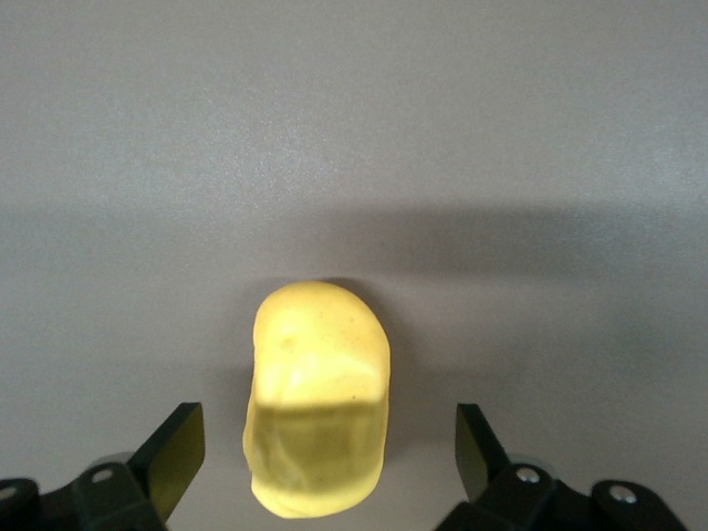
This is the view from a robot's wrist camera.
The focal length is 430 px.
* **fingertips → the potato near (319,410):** 2.4cm
